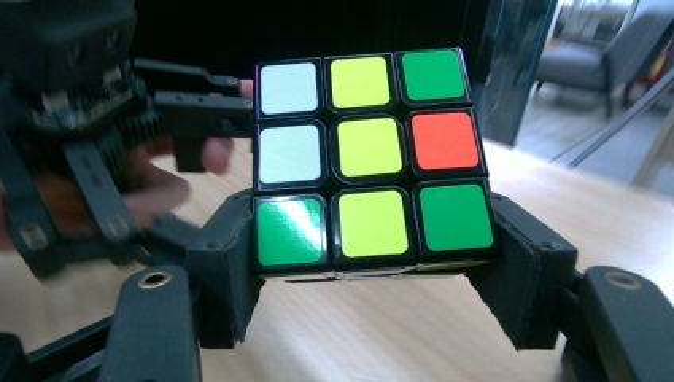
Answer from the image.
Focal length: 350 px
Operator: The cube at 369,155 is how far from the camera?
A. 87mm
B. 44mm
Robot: A.
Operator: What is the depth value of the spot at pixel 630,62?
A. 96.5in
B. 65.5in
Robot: A.
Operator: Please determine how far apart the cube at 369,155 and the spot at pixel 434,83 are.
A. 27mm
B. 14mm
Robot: A.
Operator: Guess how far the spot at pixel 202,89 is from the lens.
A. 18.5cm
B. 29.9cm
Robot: A.
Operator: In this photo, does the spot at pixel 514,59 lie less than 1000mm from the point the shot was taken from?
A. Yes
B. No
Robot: B.
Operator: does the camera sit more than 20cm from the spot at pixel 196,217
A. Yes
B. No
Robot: A.
